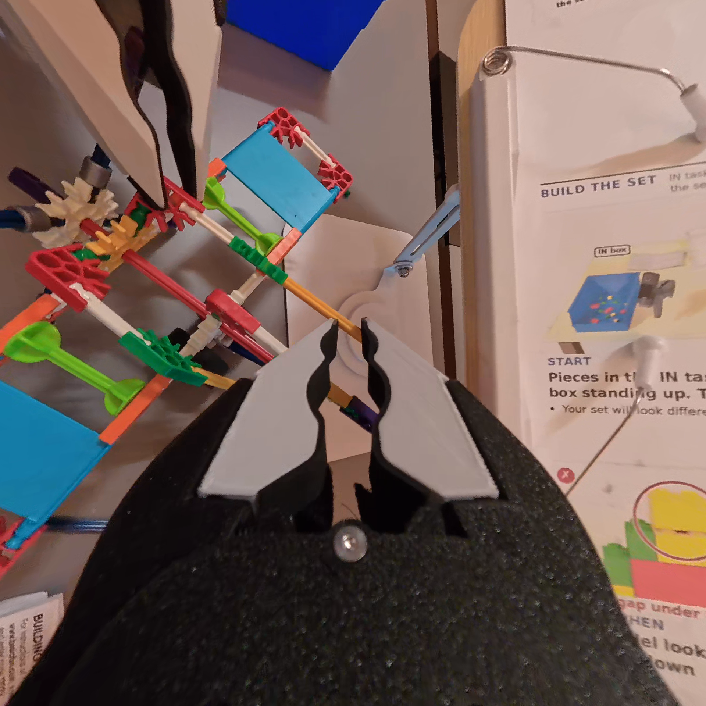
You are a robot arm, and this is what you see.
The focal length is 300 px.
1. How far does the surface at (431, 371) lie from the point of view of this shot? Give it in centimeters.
9.9
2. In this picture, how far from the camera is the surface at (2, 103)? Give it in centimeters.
17.3
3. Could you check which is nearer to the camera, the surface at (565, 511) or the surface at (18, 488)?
surface at (565, 511)
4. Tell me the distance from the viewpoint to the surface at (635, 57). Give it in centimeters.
13.0
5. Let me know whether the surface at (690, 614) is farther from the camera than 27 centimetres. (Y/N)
N
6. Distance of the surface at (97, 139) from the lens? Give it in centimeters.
10.7
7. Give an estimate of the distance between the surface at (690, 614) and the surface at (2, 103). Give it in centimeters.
41.8
